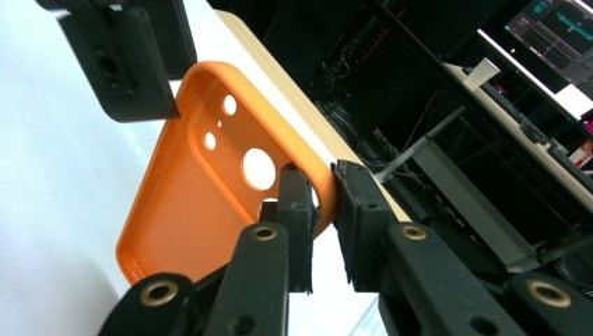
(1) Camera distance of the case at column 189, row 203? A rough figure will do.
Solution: 14 cm
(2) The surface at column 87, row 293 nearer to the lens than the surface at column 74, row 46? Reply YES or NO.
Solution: NO
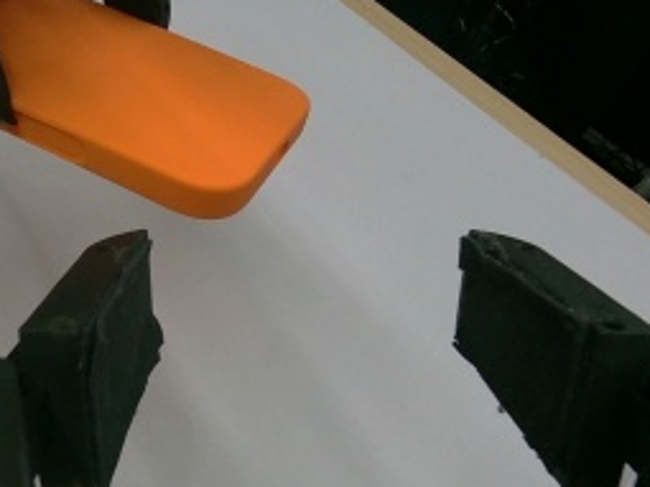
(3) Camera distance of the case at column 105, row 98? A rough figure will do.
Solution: 14 cm
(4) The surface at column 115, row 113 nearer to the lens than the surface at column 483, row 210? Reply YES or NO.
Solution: YES
